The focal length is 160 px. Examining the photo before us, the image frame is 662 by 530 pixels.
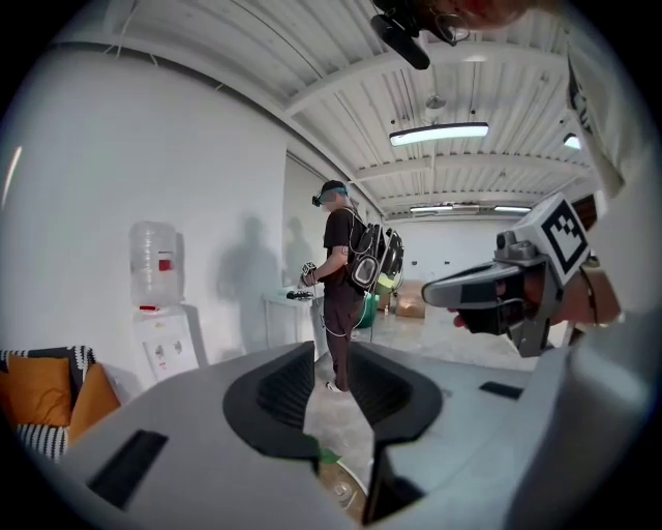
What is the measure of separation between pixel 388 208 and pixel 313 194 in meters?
3.518

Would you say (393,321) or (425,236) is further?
(425,236)

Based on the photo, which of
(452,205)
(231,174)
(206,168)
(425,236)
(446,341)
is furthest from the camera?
(425,236)

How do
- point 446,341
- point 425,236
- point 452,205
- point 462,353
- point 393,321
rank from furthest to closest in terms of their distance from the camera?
1. point 425,236
2. point 452,205
3. point 393,321
4. point 446,341
5. point 462,353

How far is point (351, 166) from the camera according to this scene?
9.137 ft

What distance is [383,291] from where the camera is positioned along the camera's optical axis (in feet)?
3.072

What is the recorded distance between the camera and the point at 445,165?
209.5cm

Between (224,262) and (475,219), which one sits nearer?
(224,262)

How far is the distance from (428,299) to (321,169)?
2.864 metres

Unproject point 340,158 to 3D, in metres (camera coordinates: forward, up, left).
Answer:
(2.429, 1.862, -0.160)

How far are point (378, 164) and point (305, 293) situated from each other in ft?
9.323

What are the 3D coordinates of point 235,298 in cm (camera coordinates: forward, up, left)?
(122.9, -29.5, 84.3)

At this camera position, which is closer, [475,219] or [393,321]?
[393,321]

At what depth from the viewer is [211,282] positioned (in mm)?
1056

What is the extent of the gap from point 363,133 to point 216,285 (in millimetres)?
2638

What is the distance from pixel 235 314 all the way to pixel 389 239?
137.9cm

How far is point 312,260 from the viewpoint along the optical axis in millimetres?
2359

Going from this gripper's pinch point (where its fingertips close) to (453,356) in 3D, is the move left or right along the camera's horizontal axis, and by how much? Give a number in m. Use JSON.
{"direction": "right", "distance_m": 1.514}

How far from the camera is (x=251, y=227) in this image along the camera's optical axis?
135.9 centimetres

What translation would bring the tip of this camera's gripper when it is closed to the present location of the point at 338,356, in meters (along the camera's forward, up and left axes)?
(0.988, -0.649, -0.046)

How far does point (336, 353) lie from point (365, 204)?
13.188 feet

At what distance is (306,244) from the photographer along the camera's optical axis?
7.308 feet

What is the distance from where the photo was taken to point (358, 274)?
90.6cm

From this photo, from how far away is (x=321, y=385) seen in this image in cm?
125.7

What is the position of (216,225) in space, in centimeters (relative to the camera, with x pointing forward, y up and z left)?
(107.5, 32.2, 92.5)

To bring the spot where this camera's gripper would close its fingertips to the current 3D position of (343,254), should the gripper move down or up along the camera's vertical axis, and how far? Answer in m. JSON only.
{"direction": "up", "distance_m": 0.118}

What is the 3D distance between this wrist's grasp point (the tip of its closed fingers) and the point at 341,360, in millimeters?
1210
